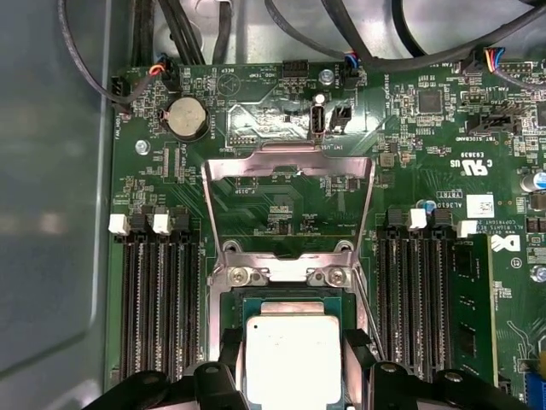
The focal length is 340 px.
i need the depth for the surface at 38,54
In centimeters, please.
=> ~12.5 centimeters.
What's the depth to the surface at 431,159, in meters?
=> ~0.167 meters.
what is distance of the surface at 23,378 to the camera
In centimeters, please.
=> ~11.8 centimeters.
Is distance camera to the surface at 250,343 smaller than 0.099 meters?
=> No.
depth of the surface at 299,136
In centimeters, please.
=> ~17.0 centimeters.
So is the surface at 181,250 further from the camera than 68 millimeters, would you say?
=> Yes.
